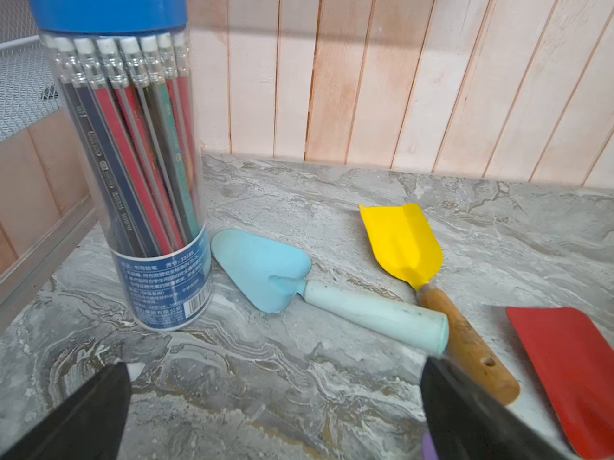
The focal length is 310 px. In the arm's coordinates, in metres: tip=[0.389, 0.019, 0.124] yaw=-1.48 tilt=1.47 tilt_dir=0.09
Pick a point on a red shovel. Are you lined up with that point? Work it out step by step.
Red shovel: pixel (613, 424)
Going straight down, the gripper lands: below the picture
Offset right in the picture ~ 0.215 m
Offset up in the picture ~ 0.039 m
Picture right, in the arm's axes = (cos(yaw), sin(yaw)) = (cos(-1.48), sin(-1.48)) = (0.091, -0.996)
Picture up, in the arm's axes = (-sin(yaw), cos(yaw)) = (0.996, 0.091)
Move = offset right * picture right + offset up * picture up = 0.215 * (0.091, -0.996) + 0.039 * (0.996, 0.091) = (0.058, -0.211) m
Target = tip + move = (0.389, 0.019) + (0.058, -0.211) = (0.447, -0.192) m
Distance to move = sqrt(0.058**2 + (-0.211)**2) = 0.219 m
Lined up (within 0.02 m)? 0.219 >= 0.02, so no
